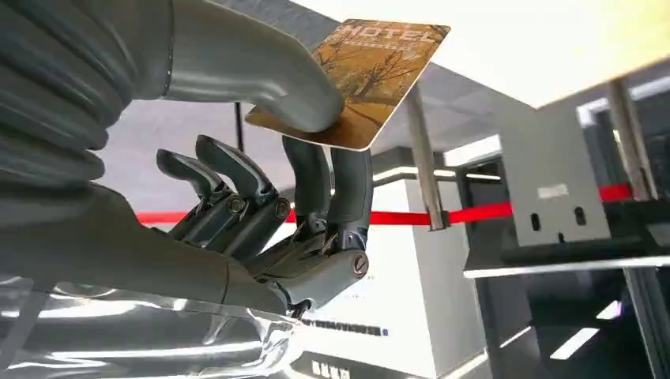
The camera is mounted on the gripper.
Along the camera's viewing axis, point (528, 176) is 3.0 feet out.
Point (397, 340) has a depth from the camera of 9.7 feet.
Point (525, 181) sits 3.0 feet from the camera.
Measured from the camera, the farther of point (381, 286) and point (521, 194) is point (381, 286).
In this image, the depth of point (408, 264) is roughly 9.5 feet.
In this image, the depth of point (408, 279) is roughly 9.5 feet.
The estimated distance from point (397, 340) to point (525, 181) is 7.9 feet.
